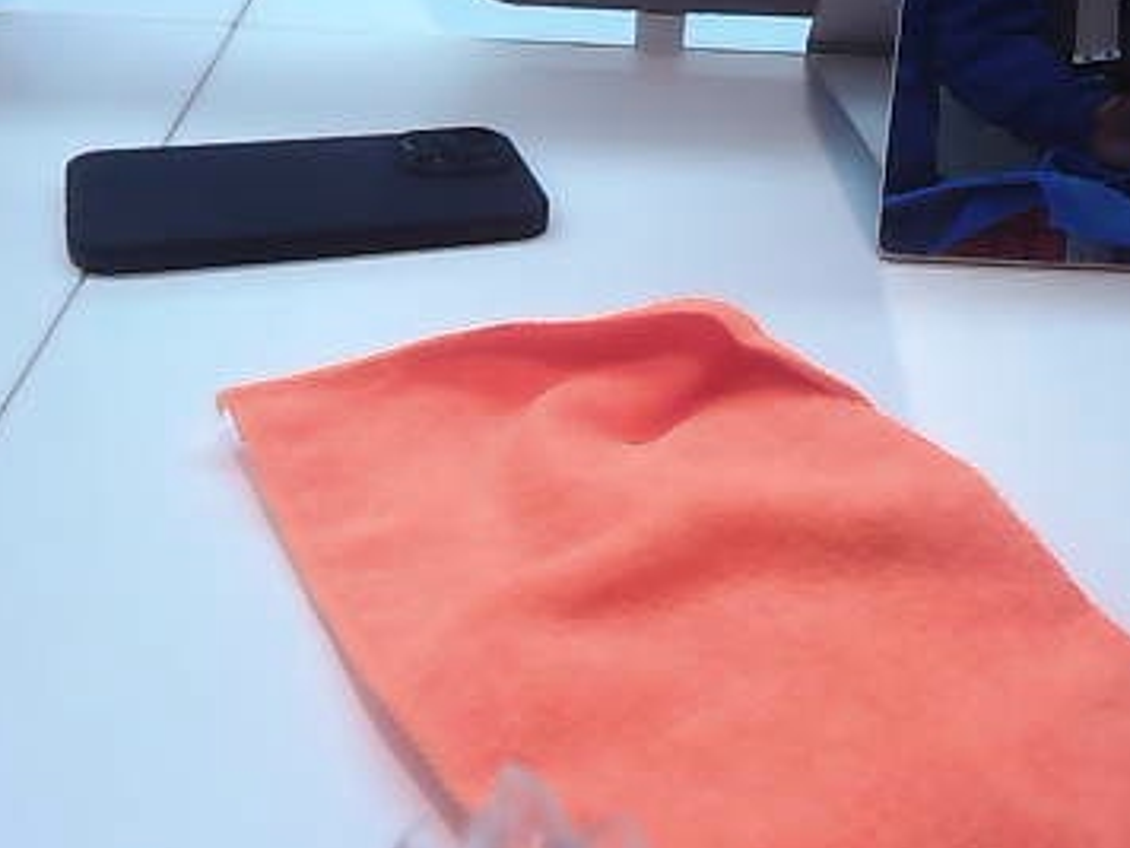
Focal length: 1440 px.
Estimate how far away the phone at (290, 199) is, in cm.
49.1
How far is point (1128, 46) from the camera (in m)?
0.487
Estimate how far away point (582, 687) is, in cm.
29.7
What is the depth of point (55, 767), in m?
0.290
